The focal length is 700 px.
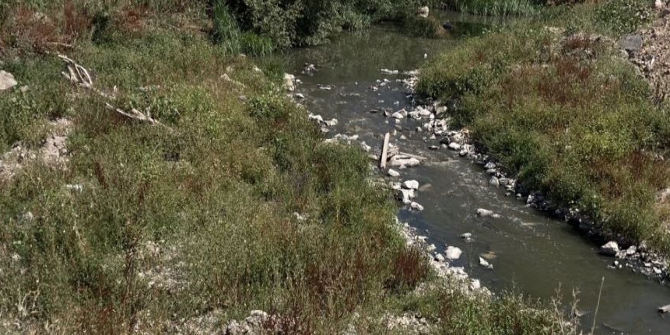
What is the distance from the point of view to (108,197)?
29.5ft

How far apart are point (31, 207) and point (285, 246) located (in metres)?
3.11

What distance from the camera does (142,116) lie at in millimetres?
11974

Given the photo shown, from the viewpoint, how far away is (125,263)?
7735mm

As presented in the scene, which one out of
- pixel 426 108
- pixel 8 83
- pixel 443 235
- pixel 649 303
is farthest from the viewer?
pixel 426 108

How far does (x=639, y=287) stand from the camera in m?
8.68

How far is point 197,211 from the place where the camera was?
9.24m

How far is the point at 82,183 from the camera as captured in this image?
9592 mm

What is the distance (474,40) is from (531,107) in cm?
627

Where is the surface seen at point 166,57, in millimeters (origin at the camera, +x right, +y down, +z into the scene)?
(-3816, -2505, 16100)

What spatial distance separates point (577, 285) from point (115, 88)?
905cm

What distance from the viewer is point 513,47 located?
17.3 metres

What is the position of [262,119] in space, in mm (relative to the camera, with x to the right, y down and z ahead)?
(-1386, -929, 13556)

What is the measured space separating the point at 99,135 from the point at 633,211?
818 centimetres

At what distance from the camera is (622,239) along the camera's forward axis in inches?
382

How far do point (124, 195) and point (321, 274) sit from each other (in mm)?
3068

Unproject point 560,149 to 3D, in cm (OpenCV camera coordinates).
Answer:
(398, -32, 1205)

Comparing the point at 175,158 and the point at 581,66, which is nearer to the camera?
the point at 175,158

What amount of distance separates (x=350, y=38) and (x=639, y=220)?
1719cm

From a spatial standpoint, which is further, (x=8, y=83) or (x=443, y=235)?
(x=8, y=83)

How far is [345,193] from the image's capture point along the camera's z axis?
409 inches

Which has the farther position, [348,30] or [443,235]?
[348,30]

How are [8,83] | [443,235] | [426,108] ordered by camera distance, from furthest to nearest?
1. [426,108]
2. [8,83]
3. [443,235]
